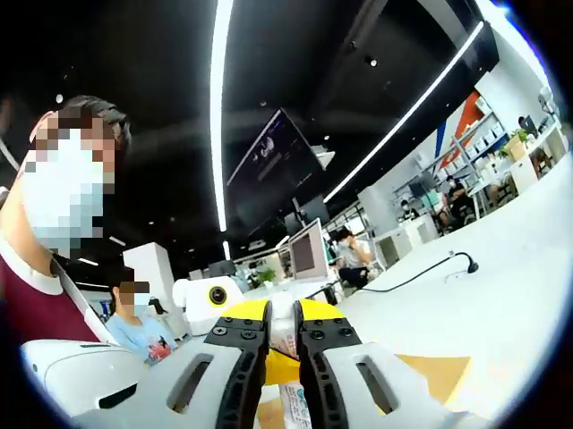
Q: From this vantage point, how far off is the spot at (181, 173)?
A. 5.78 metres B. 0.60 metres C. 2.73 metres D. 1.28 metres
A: C. 2.73 metres
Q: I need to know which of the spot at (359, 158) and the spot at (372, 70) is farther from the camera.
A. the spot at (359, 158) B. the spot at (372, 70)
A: A. the spot at (359, 158)
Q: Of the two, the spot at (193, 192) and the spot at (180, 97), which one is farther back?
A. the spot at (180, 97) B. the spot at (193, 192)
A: B. the spot at (193, 192)
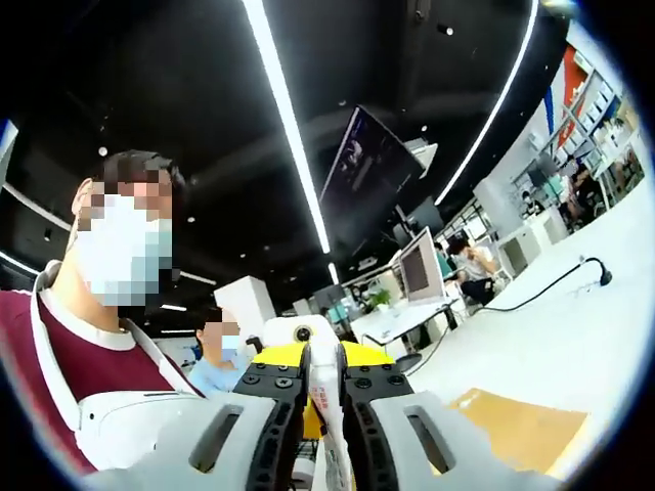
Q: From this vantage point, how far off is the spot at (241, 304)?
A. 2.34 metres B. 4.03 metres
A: B. 4.03 metres
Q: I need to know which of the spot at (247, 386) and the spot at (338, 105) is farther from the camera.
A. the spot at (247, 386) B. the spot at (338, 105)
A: B. the spot at (338, 105)
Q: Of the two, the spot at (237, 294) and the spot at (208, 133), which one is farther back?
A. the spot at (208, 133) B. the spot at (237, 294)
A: B. the spot at (237, 294)
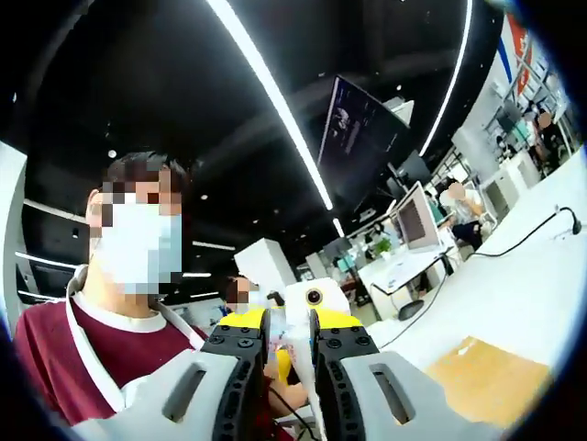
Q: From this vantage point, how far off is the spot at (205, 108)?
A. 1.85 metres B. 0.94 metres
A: A. 1.85 metres
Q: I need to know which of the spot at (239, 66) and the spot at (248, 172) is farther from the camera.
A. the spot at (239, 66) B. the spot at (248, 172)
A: B. the spot at (248, 172)
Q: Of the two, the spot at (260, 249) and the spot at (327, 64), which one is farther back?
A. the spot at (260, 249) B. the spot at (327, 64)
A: A. the spot at (260, 249)
